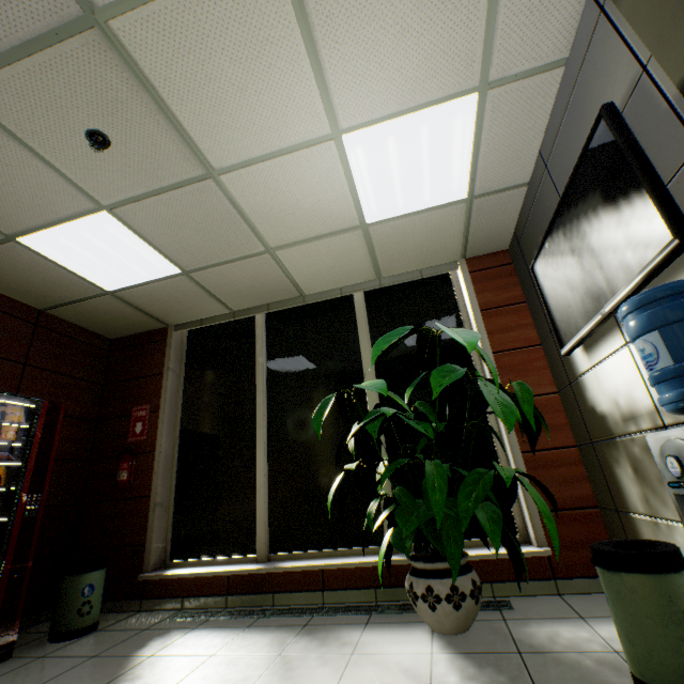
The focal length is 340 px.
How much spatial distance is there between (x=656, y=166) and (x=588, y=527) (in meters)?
2.78

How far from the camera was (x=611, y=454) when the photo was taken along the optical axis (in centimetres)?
252

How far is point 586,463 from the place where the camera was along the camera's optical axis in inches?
117

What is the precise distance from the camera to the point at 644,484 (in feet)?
7.17

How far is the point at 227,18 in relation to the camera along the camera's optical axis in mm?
1787

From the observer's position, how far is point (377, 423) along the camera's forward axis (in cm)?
277

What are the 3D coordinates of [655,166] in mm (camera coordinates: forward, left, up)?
(1614, -1481, 830)

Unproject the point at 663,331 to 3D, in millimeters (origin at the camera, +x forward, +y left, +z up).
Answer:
(1248, -1172, 37)

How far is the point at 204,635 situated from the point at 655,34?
4.56 m

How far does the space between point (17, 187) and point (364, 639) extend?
4134 mm

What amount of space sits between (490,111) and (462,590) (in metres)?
3.27

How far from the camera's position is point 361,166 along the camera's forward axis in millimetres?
2701

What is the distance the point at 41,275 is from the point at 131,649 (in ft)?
11.5

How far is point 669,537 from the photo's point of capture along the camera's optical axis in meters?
2.04

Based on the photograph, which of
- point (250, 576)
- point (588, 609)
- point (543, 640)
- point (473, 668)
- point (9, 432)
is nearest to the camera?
point (473, 668)

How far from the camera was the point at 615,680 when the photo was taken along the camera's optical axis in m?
1.64

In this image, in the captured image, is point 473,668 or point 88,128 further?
point 88,128

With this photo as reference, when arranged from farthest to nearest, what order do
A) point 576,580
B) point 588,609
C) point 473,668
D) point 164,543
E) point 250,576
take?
point 164,543 > point 250,576 > point 576,580 > point 588,609 > point 473,668

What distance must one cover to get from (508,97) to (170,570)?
528cm

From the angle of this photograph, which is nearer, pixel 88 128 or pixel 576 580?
pixel 88 128

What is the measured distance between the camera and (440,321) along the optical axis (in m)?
4.04

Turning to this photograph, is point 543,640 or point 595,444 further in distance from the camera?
point 595,444

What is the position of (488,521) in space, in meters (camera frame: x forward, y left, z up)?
(2.24, -0.96, -1.17)
